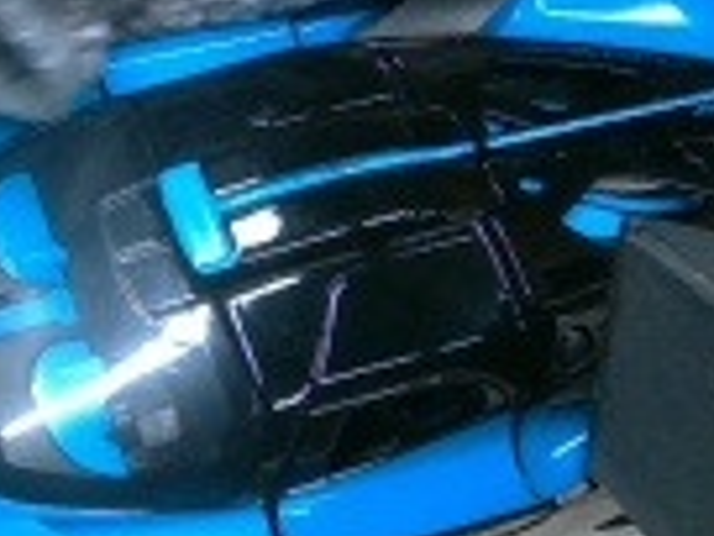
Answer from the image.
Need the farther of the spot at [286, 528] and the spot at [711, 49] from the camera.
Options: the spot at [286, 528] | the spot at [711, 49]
the spot at [711, 49]
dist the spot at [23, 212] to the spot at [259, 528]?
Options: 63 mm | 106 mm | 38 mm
38 mm
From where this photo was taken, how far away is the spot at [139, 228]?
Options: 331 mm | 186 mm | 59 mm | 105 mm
105 mm
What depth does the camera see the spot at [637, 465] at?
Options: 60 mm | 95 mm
95 mm
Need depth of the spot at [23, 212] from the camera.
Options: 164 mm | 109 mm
109 mm
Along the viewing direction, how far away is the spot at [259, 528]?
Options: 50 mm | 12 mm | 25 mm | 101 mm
101 mm
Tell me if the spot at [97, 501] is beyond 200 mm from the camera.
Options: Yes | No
No
